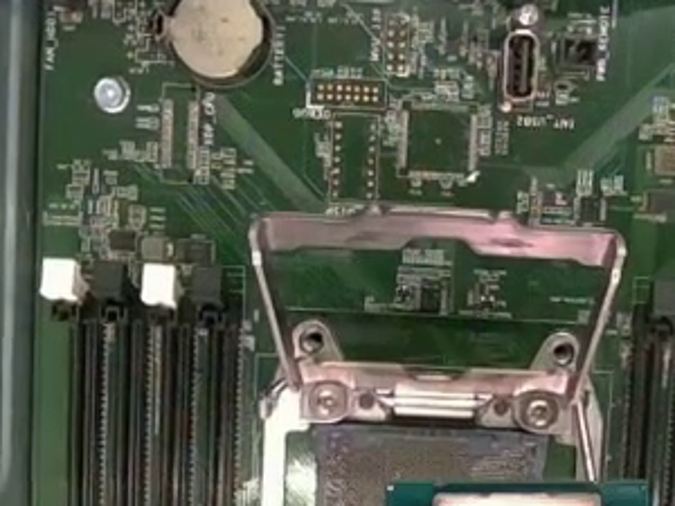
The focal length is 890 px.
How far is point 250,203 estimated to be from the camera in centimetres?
20.4

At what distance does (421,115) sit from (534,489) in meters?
0.089

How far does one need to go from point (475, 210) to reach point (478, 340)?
0.096ft

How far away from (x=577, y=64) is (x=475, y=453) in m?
0.089

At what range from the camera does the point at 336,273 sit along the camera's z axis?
7.96 inches

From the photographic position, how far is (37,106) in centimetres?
21.1

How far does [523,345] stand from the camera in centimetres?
19.7

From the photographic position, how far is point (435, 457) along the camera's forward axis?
196 mm

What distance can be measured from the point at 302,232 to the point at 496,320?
0.155ft

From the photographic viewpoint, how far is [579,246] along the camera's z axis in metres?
0.194

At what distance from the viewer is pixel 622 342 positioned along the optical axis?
19.4cm

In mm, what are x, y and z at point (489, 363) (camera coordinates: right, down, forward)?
(34, 25, 198)

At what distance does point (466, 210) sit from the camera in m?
0.198

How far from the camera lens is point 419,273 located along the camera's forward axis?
0.656 ft

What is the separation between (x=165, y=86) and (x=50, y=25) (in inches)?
1.13

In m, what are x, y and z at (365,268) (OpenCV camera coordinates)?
(0.007, 0.004, 0.201)

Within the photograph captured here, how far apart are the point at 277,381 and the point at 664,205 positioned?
9.5 centimetres

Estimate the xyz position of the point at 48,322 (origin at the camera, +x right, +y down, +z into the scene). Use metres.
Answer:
(-0.063, 0.016, 0.208)
